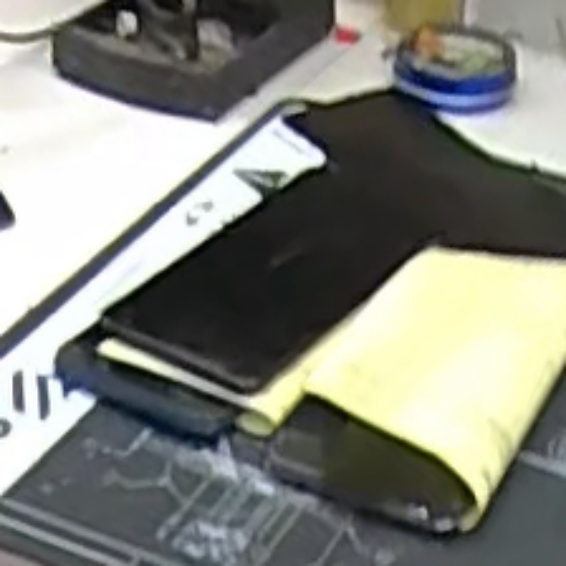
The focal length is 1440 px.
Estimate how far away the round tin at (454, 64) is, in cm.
74.8
